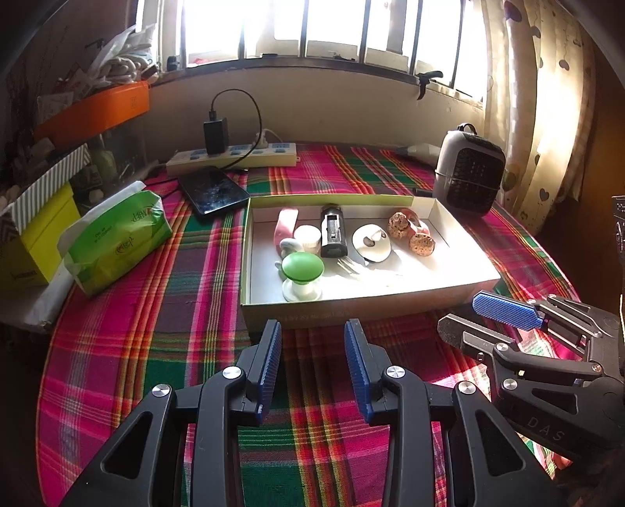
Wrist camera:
Q: How far away from the viewer does the small grey heater located at [469, 172] sit? Use inches.
A: 11.0
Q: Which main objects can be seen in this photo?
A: There is a shallow box of small items, a black phone, a power strip with a charger, a green packet, a grey device and robot grippers.
Q: How far is the green tissue pack located at [117, 238] from me, looking through this camera? Use inches.
A: 7.6
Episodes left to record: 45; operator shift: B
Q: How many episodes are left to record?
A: There are 45 episodes left to record.
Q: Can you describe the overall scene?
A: A shallow open box of small items sits on a cloth-covered table beneath a bright, barred window. Around it are a phone, a power strip, a green packet and a grey device. Dark gripper jaws reach in from the bottom and the right.
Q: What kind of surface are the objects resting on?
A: A table with a plaid tablecloth
Q: How far off is the point located at [308, 237] from whoever took this picture? Use inches.
A: 9.1
Q: Estimate the camera's range to the point located at [286, 225]. Use inches.
A: 9.3
